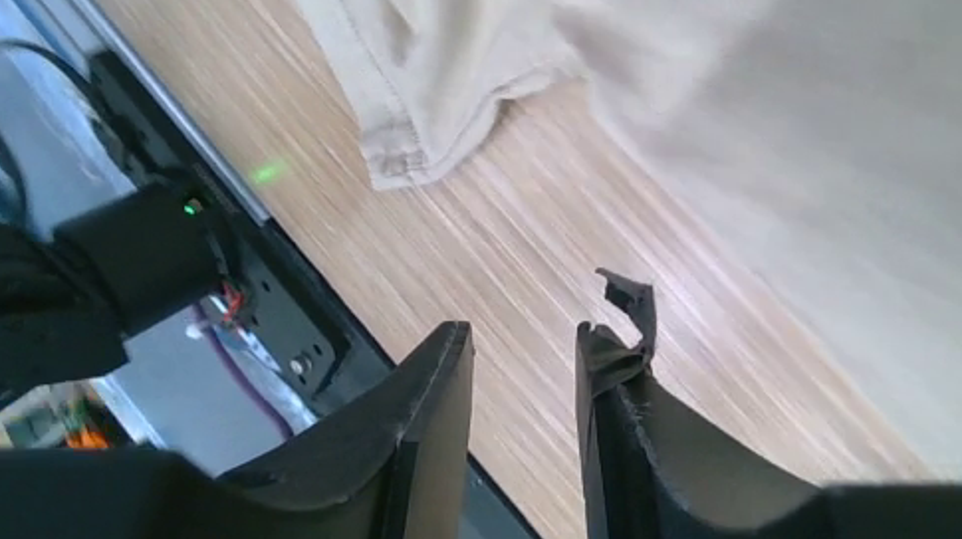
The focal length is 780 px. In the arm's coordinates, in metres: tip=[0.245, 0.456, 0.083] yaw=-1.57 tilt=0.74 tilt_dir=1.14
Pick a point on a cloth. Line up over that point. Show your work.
Cloth: pixel (857, 2)
Where the gripper would land: (696, 200)
Error right in the image ~ 0.029 m
Error up in the image ~ 0.055 m
Image right, in the arm's axes = (cos(yaw), sin(yaw)) = (cos(-1.57), sin(-1.57)) = (0.001, -1.000)
Image up, in the arm's axes = (-sin(yaw), cos(yaw)) = (1.000, 0.001)
Move = error right * image right + error up * image up = 0.029 * (0.001, -1.000) + 0.055 * (1.000, 0.001) = (0.055, -0.029) m
Goal = tip + move = (0.245, 0.456) + (0.055, -0.029) = (0.300, 0.427) m
Distance to move = sqrt(0.055**2 + (-0.029)**2) = 0.062 m
Lined up before the move (within 0.02 m)? 0.062 >= 0.02, so no
